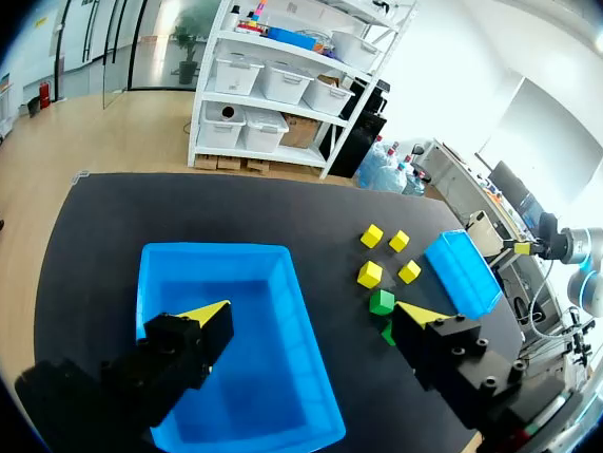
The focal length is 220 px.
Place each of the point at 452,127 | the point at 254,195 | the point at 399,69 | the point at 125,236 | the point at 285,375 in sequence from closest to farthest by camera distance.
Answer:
the point at 285,375 → the point at 125,236 → the point at 254,195 → the point at 399,69 → the point at 452,127

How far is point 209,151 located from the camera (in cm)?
138.7

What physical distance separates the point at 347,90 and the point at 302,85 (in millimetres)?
358

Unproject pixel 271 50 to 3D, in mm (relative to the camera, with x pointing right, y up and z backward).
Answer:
(-251, 1354, -1305)

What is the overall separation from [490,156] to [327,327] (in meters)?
3.91

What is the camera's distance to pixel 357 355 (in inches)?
10.57

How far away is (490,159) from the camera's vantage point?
246.6cm

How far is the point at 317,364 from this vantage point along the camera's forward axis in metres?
0.19

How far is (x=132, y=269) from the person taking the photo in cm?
23.0

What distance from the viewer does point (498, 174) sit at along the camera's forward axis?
199.2cm

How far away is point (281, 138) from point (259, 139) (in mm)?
252

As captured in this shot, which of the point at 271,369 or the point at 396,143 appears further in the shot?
the point at 396,143

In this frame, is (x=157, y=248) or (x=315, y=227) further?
(x=315, y=227)

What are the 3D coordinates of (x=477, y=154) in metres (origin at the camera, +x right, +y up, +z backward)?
(2.795, 1.150, -2.594)

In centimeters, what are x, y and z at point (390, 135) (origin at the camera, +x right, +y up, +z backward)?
(105.6, 108.6, -234.5)

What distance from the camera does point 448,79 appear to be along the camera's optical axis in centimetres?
178.7

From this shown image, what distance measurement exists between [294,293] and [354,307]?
13.8cm

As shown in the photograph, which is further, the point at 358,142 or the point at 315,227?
the point at 358,142

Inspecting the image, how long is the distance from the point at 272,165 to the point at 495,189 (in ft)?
9.01

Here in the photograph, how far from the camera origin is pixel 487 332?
0.39m

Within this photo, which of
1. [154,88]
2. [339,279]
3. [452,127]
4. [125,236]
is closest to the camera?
[125,236]

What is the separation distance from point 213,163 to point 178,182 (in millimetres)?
1235

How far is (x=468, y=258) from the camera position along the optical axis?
1.639 feet
